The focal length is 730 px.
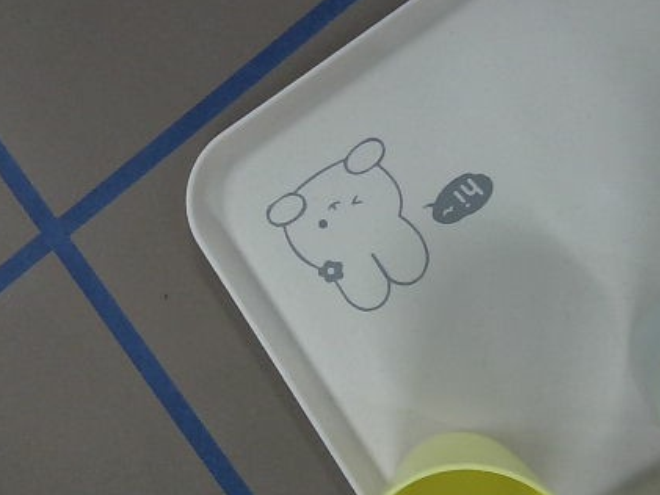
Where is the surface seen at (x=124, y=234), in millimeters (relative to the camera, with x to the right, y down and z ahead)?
(-93, -6, 328)

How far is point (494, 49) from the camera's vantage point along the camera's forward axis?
304 mm

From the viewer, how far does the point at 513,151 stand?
0.303 metres

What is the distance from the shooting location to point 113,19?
1.085 feet

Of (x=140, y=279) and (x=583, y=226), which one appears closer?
(x=583, y=226)

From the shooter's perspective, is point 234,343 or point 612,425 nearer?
point 612,425

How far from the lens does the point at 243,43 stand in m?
0.322

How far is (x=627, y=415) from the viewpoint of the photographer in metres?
0.296

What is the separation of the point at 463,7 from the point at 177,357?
19.6 cm

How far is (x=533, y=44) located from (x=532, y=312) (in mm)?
111

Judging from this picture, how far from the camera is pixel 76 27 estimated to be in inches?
13.12

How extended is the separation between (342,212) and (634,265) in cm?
12.1

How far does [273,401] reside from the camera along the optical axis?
0.318m

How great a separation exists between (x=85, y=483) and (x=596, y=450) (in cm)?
22.1

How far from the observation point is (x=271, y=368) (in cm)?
31.9

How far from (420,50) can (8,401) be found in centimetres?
24.3

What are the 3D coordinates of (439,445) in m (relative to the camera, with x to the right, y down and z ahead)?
(0.042, 0.075, 0.279)

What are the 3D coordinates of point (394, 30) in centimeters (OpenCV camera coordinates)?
(2.7, -9.2, 30.8)

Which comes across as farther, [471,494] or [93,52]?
[93,52]

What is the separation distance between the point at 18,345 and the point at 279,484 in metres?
0.136

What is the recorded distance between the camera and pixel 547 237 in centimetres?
30.1
